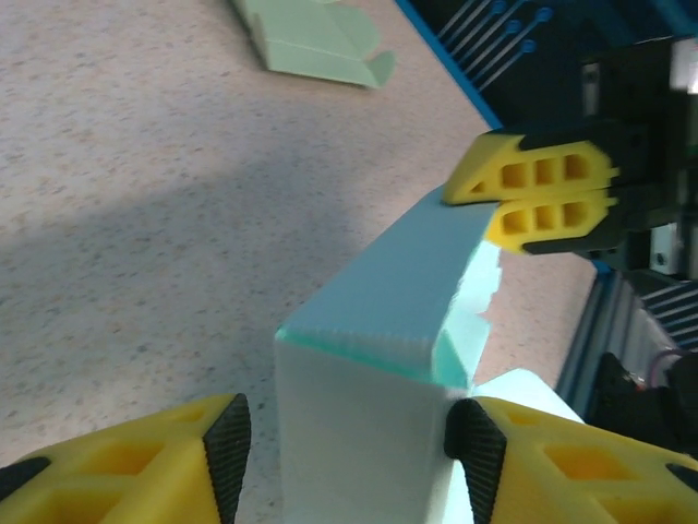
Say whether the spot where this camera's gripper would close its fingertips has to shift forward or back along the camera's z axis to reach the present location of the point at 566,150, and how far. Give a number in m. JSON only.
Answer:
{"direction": "forward", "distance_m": 0.072}

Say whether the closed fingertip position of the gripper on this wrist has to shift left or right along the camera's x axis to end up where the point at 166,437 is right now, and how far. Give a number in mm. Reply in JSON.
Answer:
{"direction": "left", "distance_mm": 32}

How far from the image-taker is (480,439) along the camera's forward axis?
84 mm

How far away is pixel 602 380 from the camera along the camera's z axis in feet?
1.564

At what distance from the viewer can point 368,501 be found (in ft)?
0.351

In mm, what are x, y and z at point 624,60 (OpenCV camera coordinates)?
(111, -81, 169)

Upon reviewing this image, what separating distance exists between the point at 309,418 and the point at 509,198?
12.4cm

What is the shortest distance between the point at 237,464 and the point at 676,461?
0.260 ft

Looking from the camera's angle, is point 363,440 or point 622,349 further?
point 622,349

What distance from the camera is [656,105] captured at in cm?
16.1

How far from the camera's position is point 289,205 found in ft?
1.096

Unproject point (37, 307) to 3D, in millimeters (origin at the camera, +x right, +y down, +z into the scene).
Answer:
(-154, 23, 208)

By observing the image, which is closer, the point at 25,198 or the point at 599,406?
the point at 25,198

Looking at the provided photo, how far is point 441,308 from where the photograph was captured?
0.100 metres

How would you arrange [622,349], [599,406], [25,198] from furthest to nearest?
[622,349] > [599,406] > [25,198]

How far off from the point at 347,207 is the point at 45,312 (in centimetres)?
23.3

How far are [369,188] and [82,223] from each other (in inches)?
9.48

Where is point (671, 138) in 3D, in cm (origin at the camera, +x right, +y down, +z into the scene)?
(12.3, -4.7, 16.0)

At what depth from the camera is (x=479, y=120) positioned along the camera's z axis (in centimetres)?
62.3

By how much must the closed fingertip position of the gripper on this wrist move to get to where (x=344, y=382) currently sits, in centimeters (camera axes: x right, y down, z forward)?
(-0.2, -0.7, 0.3)

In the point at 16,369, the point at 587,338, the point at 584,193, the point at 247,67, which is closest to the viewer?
the point at 584,193

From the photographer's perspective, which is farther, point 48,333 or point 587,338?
point 587,338

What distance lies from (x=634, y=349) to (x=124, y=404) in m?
0.627

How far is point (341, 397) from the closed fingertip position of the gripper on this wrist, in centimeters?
0.6

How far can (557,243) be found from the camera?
7.09 inches

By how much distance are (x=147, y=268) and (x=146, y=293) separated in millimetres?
16

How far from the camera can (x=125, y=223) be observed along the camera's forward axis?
252 mm
